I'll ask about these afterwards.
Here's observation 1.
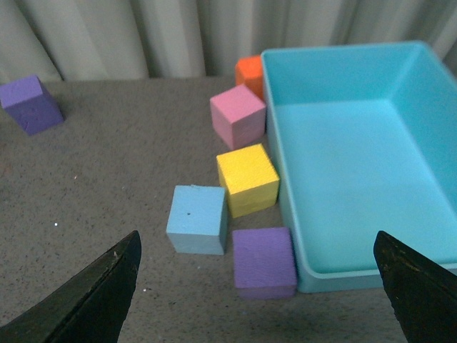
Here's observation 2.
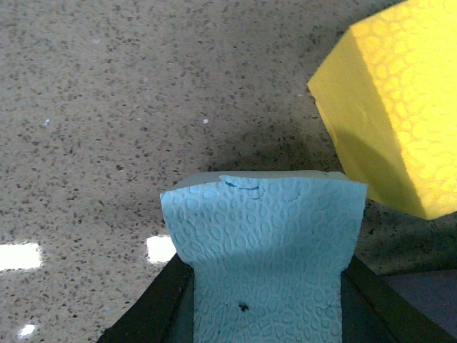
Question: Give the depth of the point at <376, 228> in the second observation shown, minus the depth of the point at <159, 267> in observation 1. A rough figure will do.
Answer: -20 cm

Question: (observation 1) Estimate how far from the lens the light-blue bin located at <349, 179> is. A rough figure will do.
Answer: 39 cm

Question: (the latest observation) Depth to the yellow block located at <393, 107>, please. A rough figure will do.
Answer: 7 cm

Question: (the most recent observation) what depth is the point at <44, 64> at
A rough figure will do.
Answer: 15 cm

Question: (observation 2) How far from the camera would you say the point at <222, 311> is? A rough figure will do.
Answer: 8 cm

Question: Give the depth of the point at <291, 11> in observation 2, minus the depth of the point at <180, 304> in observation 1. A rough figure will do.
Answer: -18 cm

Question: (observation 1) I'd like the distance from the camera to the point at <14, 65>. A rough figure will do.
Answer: 51 cm

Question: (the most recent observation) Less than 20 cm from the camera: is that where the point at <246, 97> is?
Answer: yes

